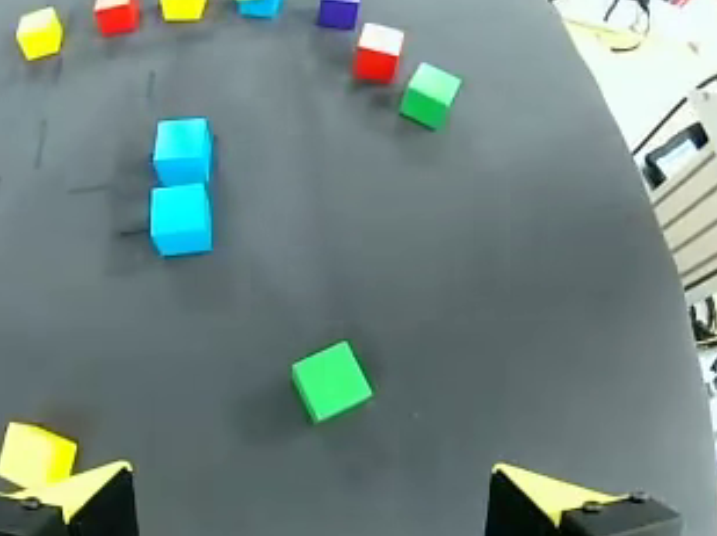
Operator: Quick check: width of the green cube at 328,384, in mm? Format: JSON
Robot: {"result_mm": 35}
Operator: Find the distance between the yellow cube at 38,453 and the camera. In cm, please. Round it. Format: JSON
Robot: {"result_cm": 21}
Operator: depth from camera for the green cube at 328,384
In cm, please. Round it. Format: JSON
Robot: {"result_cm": 23}
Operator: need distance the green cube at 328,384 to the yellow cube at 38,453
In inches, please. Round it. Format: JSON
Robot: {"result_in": 6}
